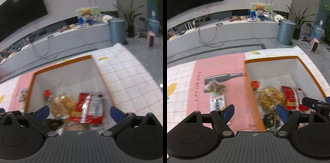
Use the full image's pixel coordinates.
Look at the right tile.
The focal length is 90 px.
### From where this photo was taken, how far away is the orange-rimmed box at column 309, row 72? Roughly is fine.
I'd estimate 26 centimetres.

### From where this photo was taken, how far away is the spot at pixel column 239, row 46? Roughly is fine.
I'd estimate 127 centimetres.

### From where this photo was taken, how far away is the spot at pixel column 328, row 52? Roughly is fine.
I'd estimate 135 centimetres.

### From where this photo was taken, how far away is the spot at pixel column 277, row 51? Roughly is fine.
I'd estimate 51 centimetres.

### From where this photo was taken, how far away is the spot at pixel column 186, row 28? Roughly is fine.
I'd estimate 113 centimetres.

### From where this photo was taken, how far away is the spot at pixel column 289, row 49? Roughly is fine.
I'd estimate 55 centimetres.

